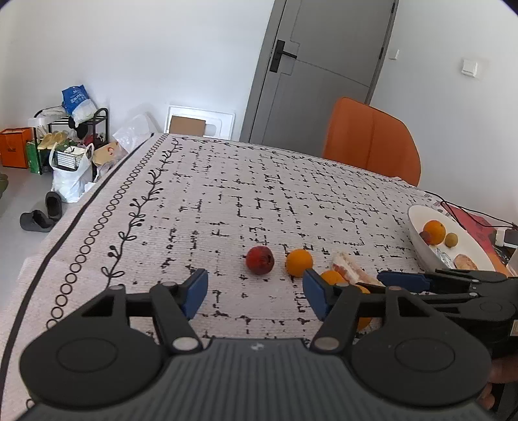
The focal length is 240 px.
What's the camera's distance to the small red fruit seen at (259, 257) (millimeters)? About 193 mm.
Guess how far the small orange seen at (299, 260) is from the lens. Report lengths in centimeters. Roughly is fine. 20 cm from the camera.
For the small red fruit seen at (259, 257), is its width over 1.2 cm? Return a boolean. true
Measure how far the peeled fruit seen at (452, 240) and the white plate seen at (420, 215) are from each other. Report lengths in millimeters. Somewhere around 84 mm.
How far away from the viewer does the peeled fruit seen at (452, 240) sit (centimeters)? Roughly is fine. It's about 31 cm away.
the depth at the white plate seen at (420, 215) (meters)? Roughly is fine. Its depth is about 0.33 m.
